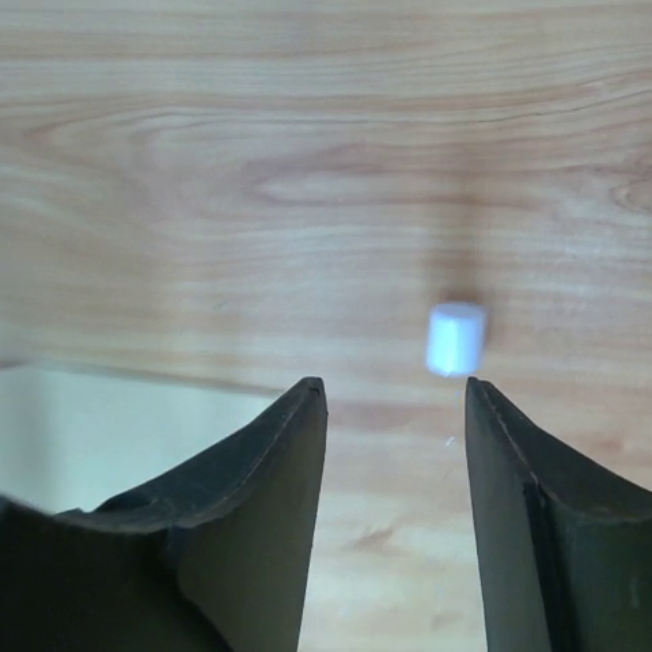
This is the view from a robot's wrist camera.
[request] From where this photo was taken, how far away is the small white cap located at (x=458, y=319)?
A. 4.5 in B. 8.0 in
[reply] B. 8.0 in
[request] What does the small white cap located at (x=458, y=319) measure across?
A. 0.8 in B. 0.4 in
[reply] A. 0.8 in
